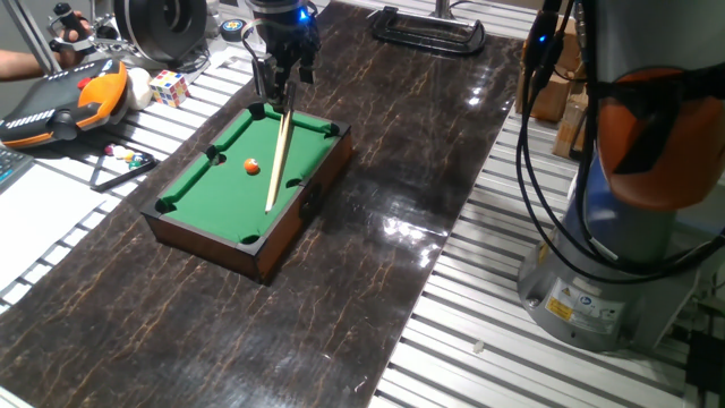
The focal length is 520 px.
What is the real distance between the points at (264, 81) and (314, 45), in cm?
13.2
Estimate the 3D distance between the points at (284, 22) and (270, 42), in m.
0.039
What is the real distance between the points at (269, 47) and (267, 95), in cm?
6.8
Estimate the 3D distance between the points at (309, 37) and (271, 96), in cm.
13.2
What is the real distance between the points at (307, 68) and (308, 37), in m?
0.048
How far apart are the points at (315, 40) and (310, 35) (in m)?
0.010
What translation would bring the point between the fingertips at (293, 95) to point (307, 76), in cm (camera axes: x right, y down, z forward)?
2.0, -3.5, 1.8
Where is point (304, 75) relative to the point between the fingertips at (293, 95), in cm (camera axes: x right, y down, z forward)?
1.4, -3.7, 1.9
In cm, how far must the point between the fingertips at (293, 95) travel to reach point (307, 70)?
4.8
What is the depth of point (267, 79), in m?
0.733
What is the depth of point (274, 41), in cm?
72.4
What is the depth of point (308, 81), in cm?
85.9
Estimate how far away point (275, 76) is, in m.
0.764
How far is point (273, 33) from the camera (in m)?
0.715
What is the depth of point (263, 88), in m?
0.758
